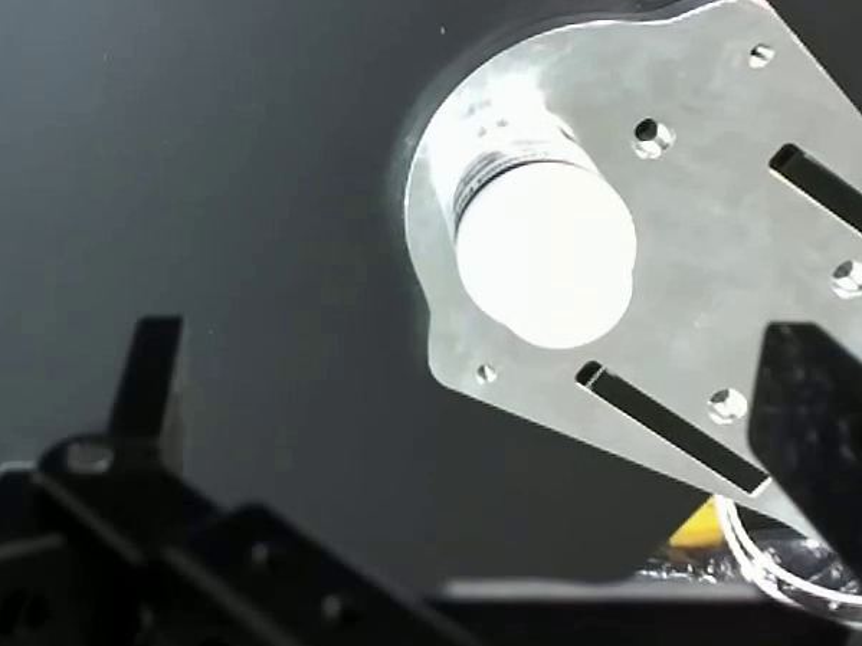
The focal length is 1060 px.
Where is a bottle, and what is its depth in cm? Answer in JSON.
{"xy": [547, 255], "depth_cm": 32.6}
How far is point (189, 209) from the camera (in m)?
0.437
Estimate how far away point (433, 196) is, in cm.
40.1
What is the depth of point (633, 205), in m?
0.406
